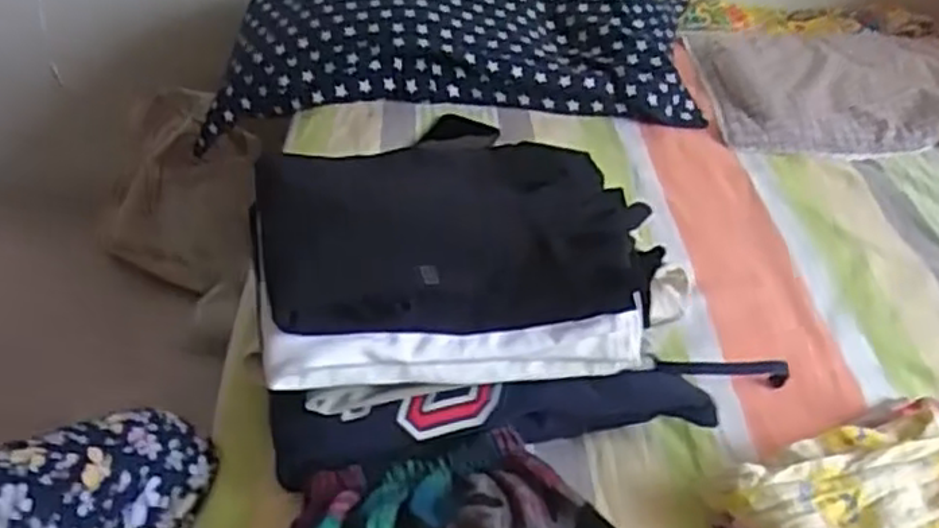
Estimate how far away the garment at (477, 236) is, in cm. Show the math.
Edges: (256, 254), (653, 254)
Actual size: about 32.1 cm
Apparent size = 653 - 256 = 397 px
Focal length: about 850 px
Depth = focal length * actual size / apparent size = 850 * 32.1 / 397 = 68.7 cm
